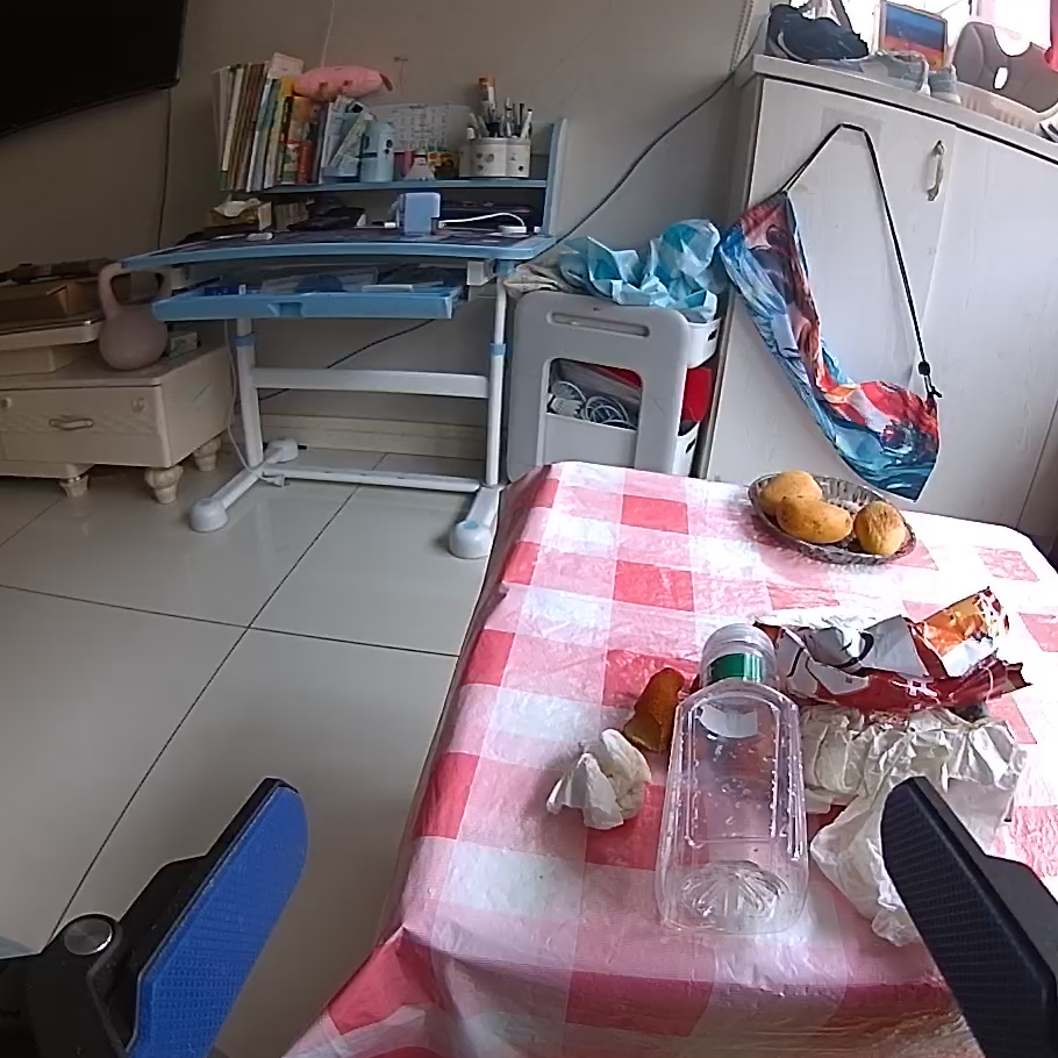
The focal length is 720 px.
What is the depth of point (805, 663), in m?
0.35
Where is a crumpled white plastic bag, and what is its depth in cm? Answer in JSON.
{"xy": [862, 840], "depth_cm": 28.9}
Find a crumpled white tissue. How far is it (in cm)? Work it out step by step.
Pixel: (602, 785)
Edges: (573, 763), (638, 811)
Size in pixels = sqrt((638 - 573)^2 + (811 - 763)^2) = 81 px
Actual size ≈ 3.8 cm
Depth = focal length * actual size / size in pixels = 720 * 3.8 / 81 = 33.8 cm
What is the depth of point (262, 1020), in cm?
55.2
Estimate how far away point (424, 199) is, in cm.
108.0
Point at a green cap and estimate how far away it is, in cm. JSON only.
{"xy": [737, 664], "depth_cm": 34.1}
